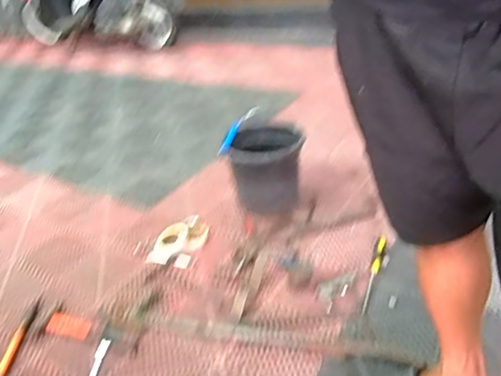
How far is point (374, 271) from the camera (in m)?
1.23
